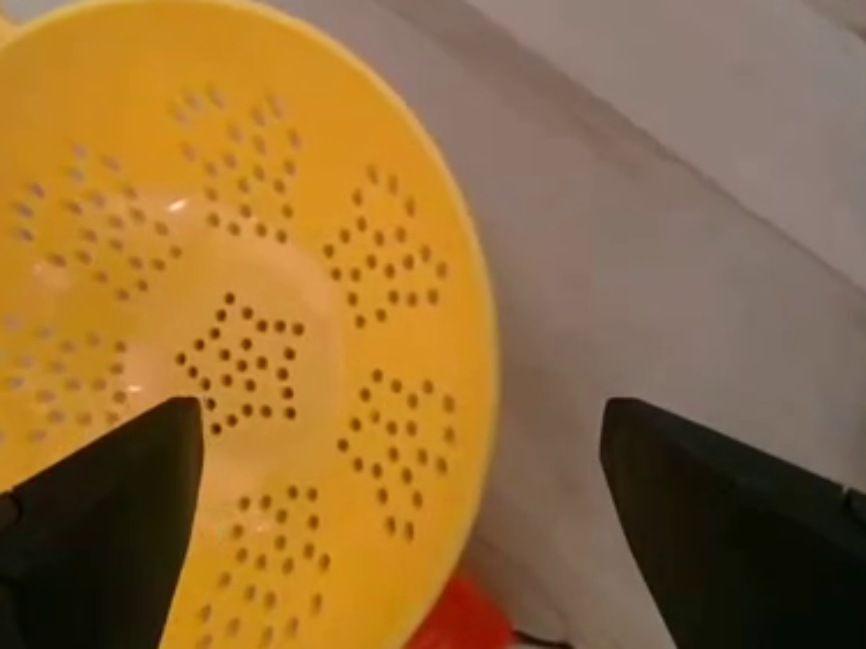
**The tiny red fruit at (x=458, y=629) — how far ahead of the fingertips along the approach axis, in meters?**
~0.036 m

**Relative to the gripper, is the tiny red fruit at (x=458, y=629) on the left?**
no

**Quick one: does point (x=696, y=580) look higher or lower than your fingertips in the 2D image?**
lower

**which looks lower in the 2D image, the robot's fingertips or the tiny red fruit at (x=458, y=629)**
the tiny red fruit at (x=458, y=629)

